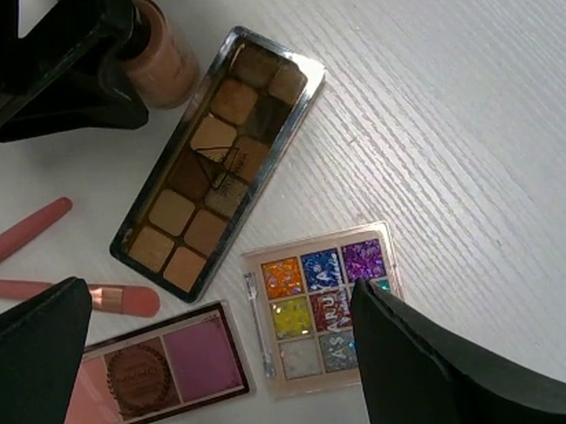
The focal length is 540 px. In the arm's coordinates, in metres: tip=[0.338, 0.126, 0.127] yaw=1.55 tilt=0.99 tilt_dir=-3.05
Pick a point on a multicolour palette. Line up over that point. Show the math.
Multicolour palette: at (322, 309)
Where the gripper would land: (268, 289)
Error right in the image ≈ 0.025 m
Error up in the image ≈ -0.009 m
Image right, in the arm's axes = (cos(yaw), sin(yaw)) = (cos(1.55), sin(1.55)) = (0.021, 1.000)
Image up, in the arm's axes = (-sin(yaw), cos(yaw)) = (-1.000, 0.021)
Move = error right × image right + error up × image up = 0.025 × (0.021, 1.000) + (-0.009) × (-1.000, 0.021) = (0.010, 0.025) m
Target = tip + move = (0.338, 0.126) + (0.010, 0.025) = (0.348, 0.151) m
Distance to move = √(0.010² + 0.025²) = 0.027 m
Lined up to begin with (within 0.02 m)? 0.027 ≥ 0.02, so no
